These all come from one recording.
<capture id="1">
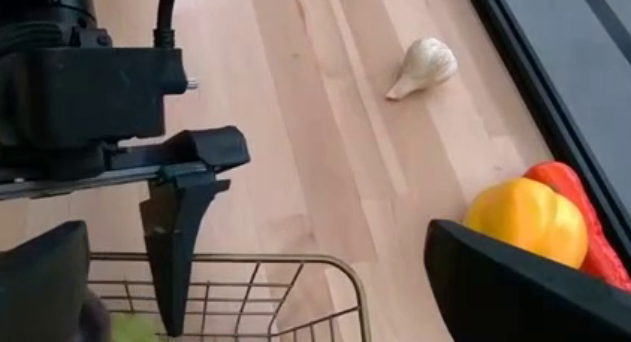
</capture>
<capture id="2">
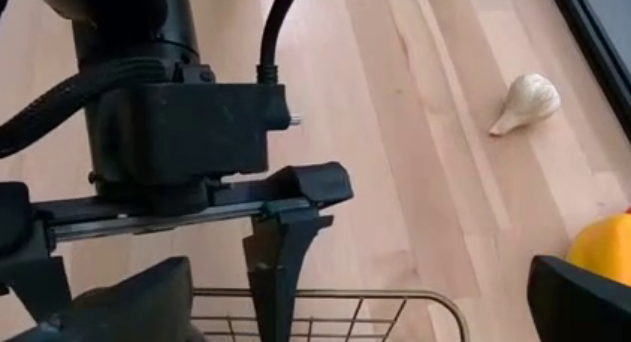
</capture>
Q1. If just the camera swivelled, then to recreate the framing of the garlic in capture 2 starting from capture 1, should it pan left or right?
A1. Left.

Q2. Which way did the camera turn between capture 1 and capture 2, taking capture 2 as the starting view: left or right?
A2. Right.

